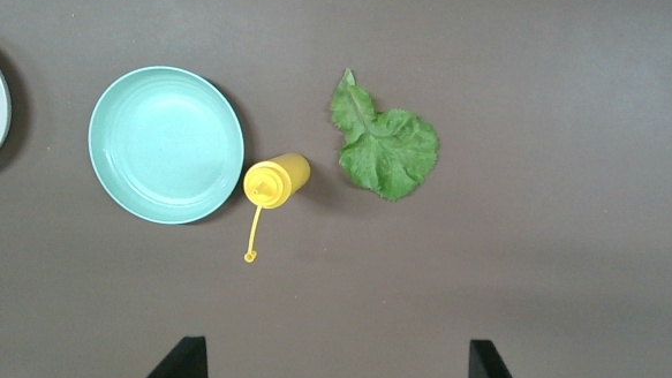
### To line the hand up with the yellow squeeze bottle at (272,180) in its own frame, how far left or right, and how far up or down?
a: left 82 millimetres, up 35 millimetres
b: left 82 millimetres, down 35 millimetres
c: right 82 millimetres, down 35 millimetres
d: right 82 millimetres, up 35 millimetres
a

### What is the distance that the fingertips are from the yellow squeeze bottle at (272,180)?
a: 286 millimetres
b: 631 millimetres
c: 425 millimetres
a

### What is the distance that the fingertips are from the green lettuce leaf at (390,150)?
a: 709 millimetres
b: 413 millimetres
b

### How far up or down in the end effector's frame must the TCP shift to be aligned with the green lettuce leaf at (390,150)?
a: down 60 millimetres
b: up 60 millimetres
b

